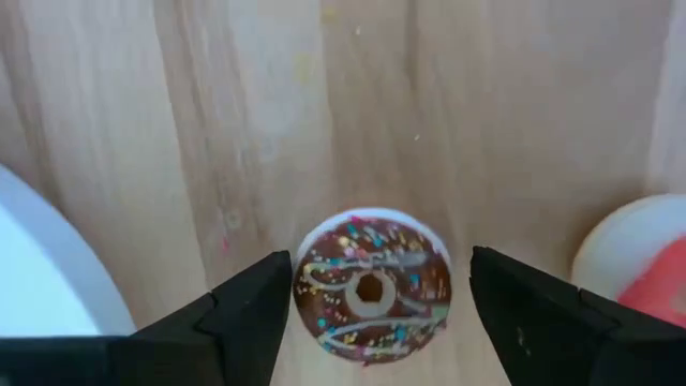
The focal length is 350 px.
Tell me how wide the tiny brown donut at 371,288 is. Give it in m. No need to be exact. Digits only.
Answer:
0.05
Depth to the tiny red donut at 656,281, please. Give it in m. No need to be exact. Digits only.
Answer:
0.09
